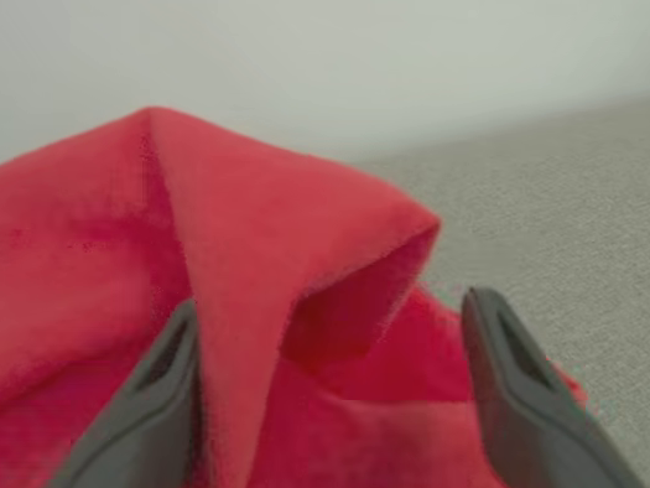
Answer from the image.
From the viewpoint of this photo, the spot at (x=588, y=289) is 30.8 cm away.
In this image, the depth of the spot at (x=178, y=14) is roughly 31.5 cm.
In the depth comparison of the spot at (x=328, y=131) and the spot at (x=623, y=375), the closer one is the spot at (x=623, y=375).
